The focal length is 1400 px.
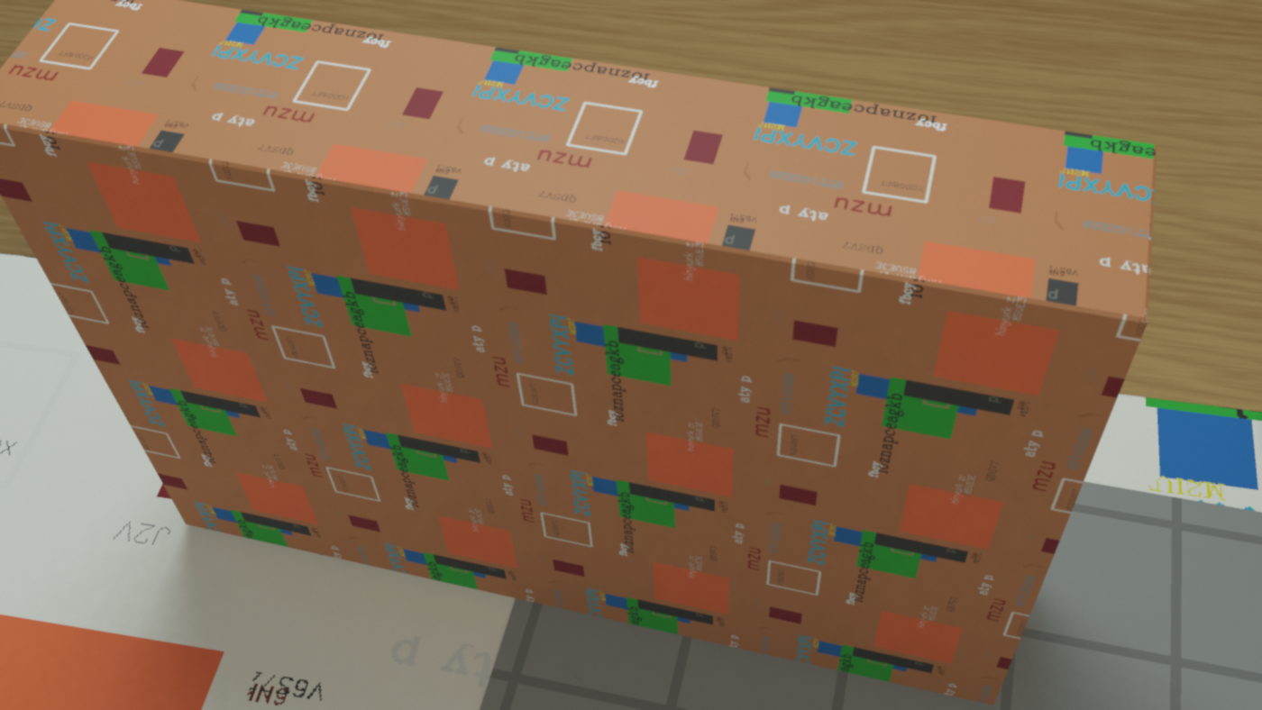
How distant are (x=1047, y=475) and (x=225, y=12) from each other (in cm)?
24.3

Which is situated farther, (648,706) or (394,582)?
(394,582)

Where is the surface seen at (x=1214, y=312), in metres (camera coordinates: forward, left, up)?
(1.417, -0.590, 0.043)

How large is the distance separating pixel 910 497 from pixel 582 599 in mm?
140

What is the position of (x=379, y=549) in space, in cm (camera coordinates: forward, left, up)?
(47.9, 8.6, -6.6)

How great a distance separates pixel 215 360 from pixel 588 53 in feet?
4.40

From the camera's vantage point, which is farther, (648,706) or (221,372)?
(648,706)

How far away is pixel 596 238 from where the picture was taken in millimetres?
321

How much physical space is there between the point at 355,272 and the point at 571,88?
0.236ft

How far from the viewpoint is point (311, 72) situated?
355 millimetres

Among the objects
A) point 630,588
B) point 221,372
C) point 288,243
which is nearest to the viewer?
point 288,243

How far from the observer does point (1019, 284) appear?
30.3 cm

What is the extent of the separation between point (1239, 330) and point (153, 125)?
4.208 feet

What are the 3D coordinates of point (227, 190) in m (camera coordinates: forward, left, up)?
(0.343, 0.099, 0.040)

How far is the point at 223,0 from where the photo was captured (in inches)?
70.35

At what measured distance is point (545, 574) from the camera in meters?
0.46

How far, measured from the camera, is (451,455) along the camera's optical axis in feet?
1.36

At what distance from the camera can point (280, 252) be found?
35.8 cm

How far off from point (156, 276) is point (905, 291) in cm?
20.3

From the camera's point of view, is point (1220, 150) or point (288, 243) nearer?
point (288, 243)

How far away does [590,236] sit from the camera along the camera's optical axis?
32.1cm

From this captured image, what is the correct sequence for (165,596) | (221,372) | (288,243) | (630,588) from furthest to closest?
(165,596)
(630,588)
(221,372)
(288,243)

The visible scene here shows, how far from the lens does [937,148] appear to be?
33.0 centimetres
